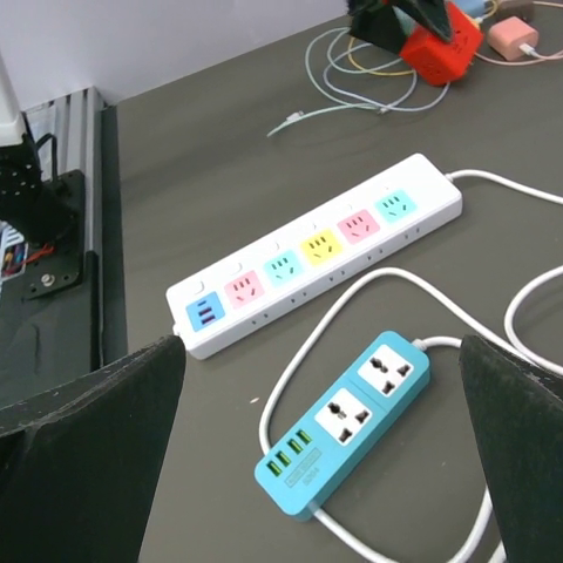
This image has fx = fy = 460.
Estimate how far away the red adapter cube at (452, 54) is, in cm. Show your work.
True span ~ 6.6 cm
Endpoints: (426, 29), (467, 68)
Apparent span = sqrt((467 - 426)**2 + (68 - 29)**2) = 57 px
Distance from the camera = focal length * true span / apparent span = 460 * 6.6 / 57 = 53.3 cm
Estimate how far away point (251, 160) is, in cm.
57.5
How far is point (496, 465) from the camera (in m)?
0.118
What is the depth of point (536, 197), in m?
0.458
